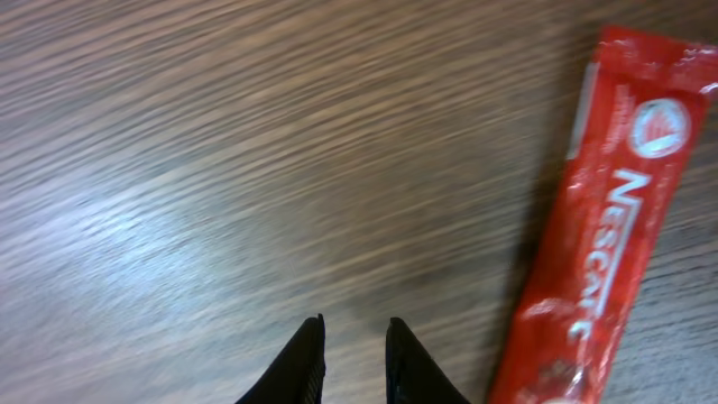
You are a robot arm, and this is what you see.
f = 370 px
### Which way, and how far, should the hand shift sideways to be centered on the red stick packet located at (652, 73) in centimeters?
Probably 8.1 cm right.

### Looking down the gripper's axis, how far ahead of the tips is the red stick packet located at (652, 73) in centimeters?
3.2 cm.

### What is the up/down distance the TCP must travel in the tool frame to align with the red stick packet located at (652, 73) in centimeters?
Approximately 6.2 cm up.

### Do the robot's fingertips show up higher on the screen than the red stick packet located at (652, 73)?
No.

